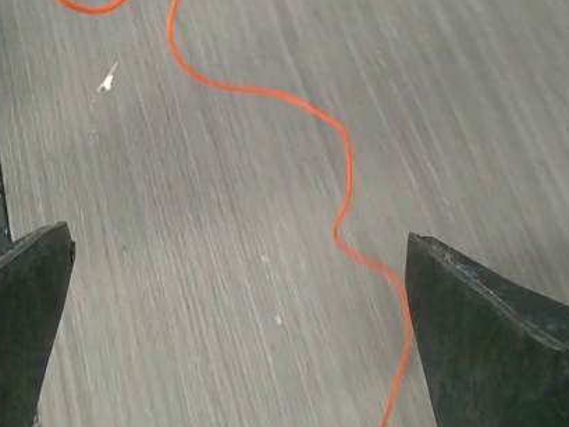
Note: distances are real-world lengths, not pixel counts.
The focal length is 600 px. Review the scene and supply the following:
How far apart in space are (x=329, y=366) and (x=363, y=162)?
11.2cm

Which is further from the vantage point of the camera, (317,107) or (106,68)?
(106,68)

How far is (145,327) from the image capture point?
1.194ft

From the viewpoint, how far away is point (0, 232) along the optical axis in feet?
1.346

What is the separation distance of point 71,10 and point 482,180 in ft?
1.005

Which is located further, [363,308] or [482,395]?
[363,308]

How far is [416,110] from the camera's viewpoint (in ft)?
1.080

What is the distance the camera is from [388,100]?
1.099ft

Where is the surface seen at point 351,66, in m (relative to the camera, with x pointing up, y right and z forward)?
(0.085, 0.038, 0.345)

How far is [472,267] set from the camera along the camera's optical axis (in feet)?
0.398

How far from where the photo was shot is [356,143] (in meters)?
0.337

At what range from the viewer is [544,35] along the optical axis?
0.313 m

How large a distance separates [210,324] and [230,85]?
0.475ft

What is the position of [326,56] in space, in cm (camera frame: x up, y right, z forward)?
(9.3, 2.4, 35.1)

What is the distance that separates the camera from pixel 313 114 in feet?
1.142

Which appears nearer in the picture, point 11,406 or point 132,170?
point 11,406

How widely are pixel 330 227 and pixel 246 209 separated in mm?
52
